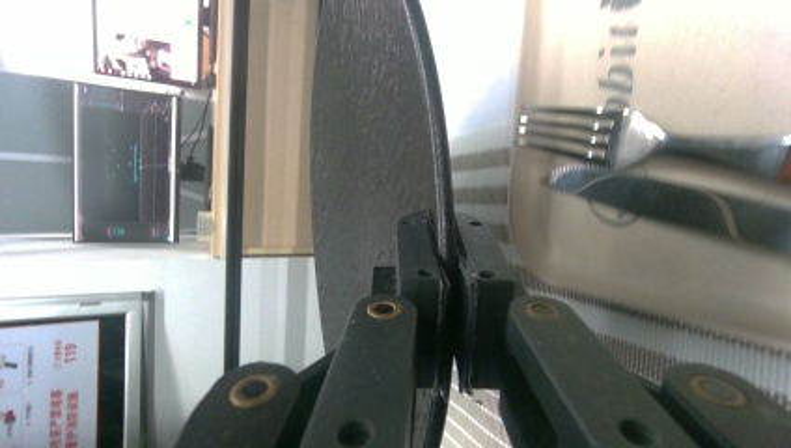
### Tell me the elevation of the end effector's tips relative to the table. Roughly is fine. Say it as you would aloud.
four inches

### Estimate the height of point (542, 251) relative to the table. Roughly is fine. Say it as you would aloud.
zero inches

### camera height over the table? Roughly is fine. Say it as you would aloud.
six inches

